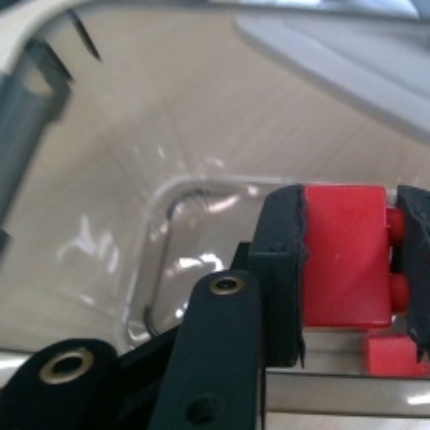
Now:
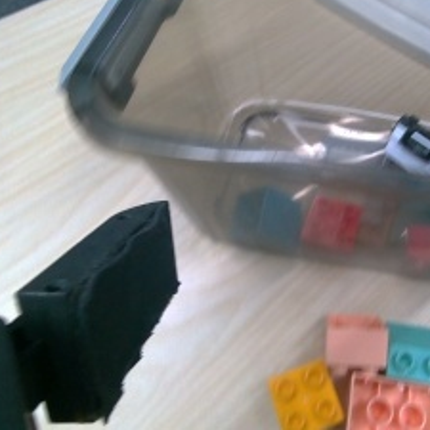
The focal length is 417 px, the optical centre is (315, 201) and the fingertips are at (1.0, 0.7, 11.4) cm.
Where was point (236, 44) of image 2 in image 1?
[145, 112]
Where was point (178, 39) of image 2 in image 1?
[70, 128]
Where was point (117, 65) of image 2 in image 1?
out of view
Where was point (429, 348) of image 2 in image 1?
out of view
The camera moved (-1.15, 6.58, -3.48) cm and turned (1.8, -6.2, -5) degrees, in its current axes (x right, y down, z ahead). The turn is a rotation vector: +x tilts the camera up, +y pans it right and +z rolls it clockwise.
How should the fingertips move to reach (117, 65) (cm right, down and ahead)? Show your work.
Same point in image 1: out of view, so can't triangulate
Depth by eye ≈ 18.7 cm
Right of the camera = (x - centre x) · depth / focal length = (117 - 315) · 18.7 / 417 = -8.9 cm
Down from the camera = (y - centre y) · depth / focal length = (65 - 201) · 18.7 / 417 = -6.1 cm
Offset = (right, down, depth) - fingertips = (-8.9, -6.1, 18.7) - (1.0, 0.7, 11.4) = (-9.9, -6.8, 7.3) cm
Between the fingers? no
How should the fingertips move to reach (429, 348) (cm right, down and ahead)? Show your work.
Same point in image 1: out of view, so can't triangulate
Depth by eye ≈ 21.7 cm
Right of the camera = (x - centre x) · depth / focal length = (429 - 315) · 21.7 / 417 = 5.9 cm
Down from the camera = (y - centre y) · depth / focal length = (348 - 201) · 21.7 / 417 = 7.6 cm
Offset = (right, down, depth) - fingertips = (5.9, 7.6, 21.7) - (1.0, 0.7, 11.4) = (4.9, 6.9, 10.3) cm
Between the fingers? no
